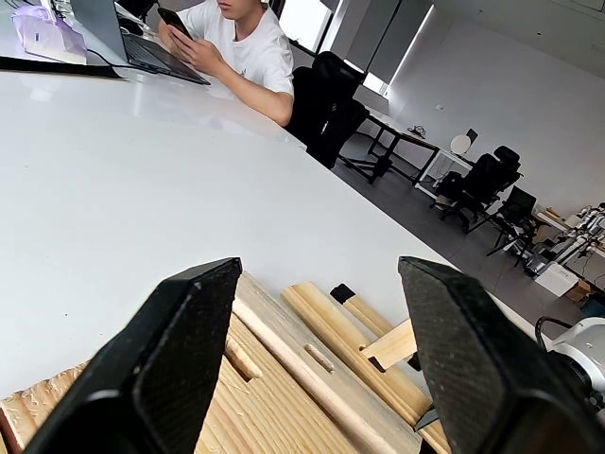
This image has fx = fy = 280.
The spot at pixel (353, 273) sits 423 mm from the camera.
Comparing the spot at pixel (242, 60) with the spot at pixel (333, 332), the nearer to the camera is the spot at pixel (333, 332).
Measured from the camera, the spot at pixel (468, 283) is 70 mm away.
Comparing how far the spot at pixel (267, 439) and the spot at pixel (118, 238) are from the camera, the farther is the spot at pixel (118, 238).
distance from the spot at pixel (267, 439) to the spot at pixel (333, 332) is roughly 127 mm
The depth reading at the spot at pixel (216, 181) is 455 mm.
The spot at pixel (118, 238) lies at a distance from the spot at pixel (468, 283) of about 313 mm.
